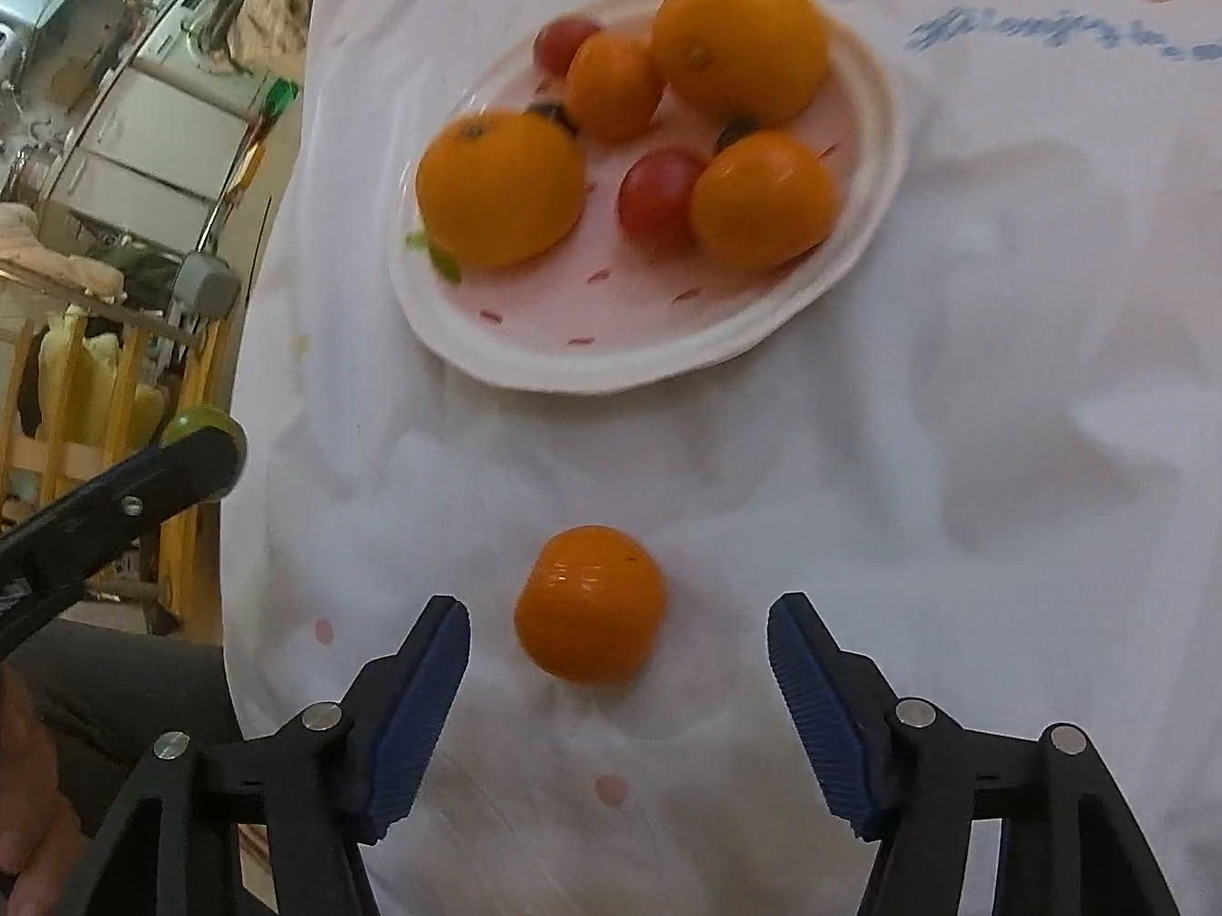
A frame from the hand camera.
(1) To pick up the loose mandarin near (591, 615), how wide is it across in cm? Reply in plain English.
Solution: The breadth of the loose mandarin near (591, 615) is about 3.7 centimetres.
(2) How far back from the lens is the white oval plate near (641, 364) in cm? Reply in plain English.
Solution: The z-distance from the camera to the white oval plate near (641, 364) is 15.3 centimetres.
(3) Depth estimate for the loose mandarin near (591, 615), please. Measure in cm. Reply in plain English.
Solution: The camera sees the loose mandarin near (591, 615) at a depth of 13.6 centimetres.
